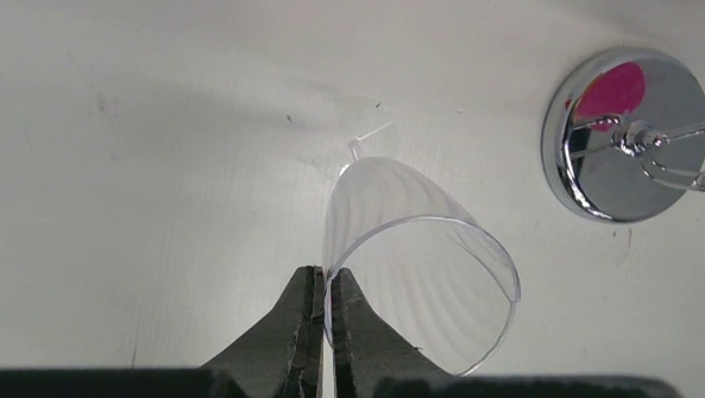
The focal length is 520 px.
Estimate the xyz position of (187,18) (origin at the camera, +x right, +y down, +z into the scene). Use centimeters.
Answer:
(-11.8, -12.9, 36.7)

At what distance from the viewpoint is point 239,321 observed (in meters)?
0.410

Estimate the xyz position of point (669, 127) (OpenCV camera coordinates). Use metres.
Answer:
(0.262, -0.059, 0.432)

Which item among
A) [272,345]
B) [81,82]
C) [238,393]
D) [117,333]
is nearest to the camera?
[238,393]

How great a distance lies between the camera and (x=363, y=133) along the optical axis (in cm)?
40.5

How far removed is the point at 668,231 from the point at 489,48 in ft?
0.791

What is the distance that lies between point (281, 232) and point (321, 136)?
0.082 m

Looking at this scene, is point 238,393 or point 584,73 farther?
point 584,73

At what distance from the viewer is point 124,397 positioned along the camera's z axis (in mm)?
32

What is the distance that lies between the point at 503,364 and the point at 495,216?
0.448ft

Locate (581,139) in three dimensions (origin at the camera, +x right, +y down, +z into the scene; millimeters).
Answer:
(185, -48, 421)

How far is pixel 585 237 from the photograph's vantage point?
0.458 metres

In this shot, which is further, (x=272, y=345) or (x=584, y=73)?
(x=584, y=73)

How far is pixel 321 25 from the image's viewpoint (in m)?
0.386

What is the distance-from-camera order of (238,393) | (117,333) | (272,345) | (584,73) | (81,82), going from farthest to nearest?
1. (584,73)
2. (117,333)
3. (81,82)
4. (272,345)
5. (238,393)

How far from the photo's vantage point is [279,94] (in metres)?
0.388

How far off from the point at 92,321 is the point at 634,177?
453mm

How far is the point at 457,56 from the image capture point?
1.346 ft

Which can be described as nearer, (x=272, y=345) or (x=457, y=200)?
(x=272, y=345)

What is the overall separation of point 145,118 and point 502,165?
0.929 ft

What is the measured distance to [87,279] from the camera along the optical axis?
1.253 ft

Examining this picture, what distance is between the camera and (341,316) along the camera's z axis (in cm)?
10.2

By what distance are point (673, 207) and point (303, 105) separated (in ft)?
1.134
